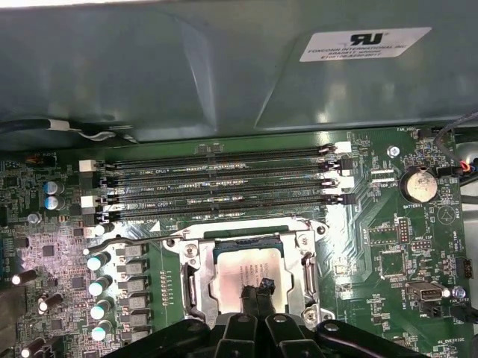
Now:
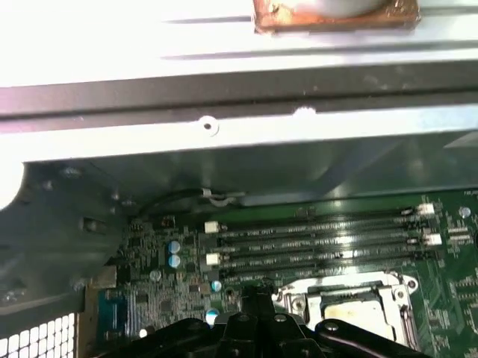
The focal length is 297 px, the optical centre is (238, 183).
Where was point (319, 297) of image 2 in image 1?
[213, 242]
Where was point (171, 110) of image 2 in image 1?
out of view
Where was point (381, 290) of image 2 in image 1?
[283, 236]
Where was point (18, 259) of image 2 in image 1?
out of view
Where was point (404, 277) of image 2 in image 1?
[313, 222]
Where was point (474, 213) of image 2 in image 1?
[404, 153]
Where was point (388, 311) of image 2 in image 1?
[289, 258]
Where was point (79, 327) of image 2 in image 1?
out of view
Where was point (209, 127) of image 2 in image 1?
out of view
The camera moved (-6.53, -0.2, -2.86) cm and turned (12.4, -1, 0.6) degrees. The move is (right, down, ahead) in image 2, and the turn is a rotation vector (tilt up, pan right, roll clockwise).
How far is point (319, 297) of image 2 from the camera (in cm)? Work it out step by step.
In image 1: (213, 242)
Lens distortion: small
Corrected for the turn = (213, 242) rotated by (-12.4, 1, -0.6) degrees = (218, 313)
Disparity in x = 218 − 319 = -101 px
Pixels from centre = 218 − 238 = -20 px
Depth = (focal length × move right − pixels from centre × move ahead) / disparity = (297 × (-6.53) − (-20) × (-2.86)) / (-101) = (-1939.41 − 57.2) / (-101) = -1996.61 / (-101) = 19.8 cm
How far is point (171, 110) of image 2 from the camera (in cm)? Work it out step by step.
In image 1: out of view, so can't triangulate
Depth by eye ≈ 7.0 cm
